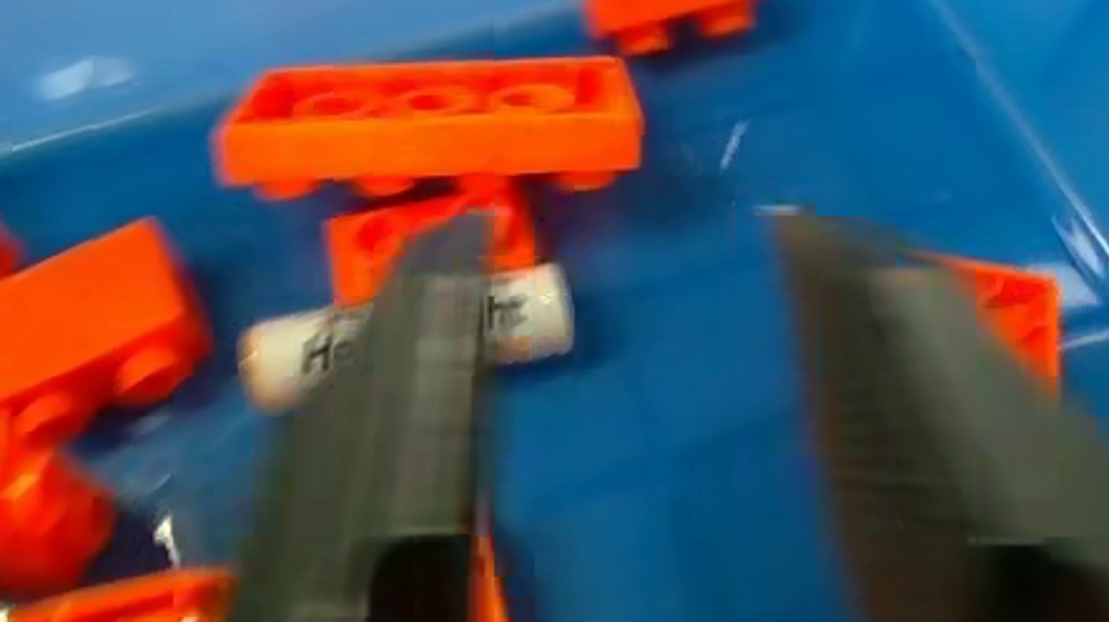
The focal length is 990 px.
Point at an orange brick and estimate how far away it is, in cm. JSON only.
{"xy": [96, 327], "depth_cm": 14.7}
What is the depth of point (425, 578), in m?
0.06
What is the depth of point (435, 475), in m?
0.06
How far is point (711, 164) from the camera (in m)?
0.17
